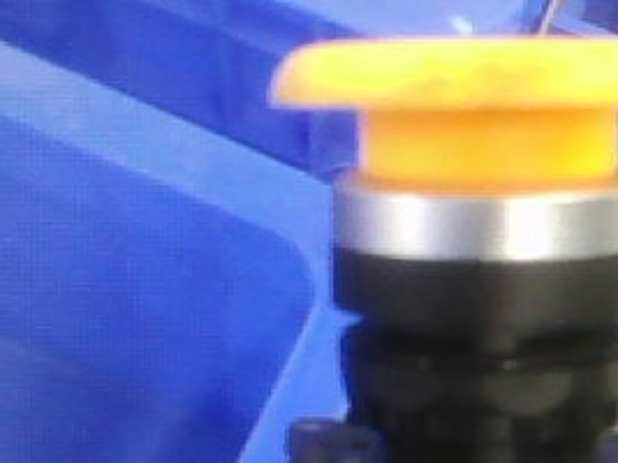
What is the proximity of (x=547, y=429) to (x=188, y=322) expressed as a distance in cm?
22.5

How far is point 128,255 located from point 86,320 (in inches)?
2.58

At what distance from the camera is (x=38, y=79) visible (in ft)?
0.831

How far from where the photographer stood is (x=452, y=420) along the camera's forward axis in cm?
9.6

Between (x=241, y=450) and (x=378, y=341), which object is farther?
(x=241, y=450)

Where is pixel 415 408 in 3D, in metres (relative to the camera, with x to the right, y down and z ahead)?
(0.009, 0.015, 0.097)

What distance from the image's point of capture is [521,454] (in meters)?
0.096

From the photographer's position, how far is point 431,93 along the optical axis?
8.7 centimetres

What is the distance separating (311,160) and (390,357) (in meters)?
0.244

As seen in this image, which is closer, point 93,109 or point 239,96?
point 93,109

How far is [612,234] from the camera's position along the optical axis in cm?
9.4

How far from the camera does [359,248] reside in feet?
0.325

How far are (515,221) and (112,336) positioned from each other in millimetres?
274

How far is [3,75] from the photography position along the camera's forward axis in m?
0.254

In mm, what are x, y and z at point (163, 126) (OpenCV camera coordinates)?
(-30, -22, 247)

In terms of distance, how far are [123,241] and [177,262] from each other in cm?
1.4

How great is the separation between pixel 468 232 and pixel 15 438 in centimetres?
32.0

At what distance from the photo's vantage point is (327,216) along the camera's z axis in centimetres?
23.9

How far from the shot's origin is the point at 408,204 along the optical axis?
0.093 meters

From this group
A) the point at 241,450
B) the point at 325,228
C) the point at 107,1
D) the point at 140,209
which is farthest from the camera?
the point at 241,450

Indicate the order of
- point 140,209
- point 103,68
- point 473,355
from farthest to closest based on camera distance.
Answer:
point 103,68, point 140,209, point 473,355

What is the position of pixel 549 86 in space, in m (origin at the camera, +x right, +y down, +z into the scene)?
(0.018, -0.011, 0.086)

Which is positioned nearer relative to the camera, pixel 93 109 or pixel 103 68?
pixel 93 109
